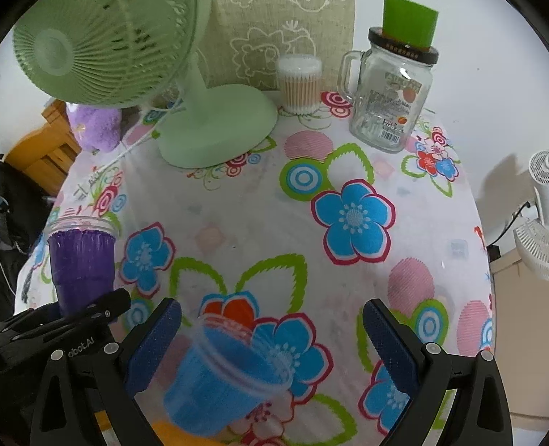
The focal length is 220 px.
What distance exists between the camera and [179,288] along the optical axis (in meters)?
0.194

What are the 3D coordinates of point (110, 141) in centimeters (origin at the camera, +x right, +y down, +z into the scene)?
(-29.5, -15.4, 30.5)

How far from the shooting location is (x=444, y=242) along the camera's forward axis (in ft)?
0.608

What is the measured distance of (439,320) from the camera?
0.502 ft

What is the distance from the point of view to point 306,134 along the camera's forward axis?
0.264 m

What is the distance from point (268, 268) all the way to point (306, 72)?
23.2 cm

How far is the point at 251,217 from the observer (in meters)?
0.220

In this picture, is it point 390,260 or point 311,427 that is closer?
point 311,427

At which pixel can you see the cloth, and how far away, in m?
(273,222), 0.215 m

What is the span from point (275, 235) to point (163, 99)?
1.173 ft

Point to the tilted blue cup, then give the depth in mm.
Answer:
(222, 380), 98 mm

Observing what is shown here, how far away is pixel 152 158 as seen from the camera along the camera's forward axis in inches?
11.09

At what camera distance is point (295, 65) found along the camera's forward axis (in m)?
0.227

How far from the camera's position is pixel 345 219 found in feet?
0.684

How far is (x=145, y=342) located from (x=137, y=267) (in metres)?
0.172

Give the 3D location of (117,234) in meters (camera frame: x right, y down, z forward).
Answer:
(-0.199, 0.011, 0.231)

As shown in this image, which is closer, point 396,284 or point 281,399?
point 281,399

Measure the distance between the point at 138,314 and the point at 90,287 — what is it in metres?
0.081

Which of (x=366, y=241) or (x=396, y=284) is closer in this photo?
(x=396, y=284)
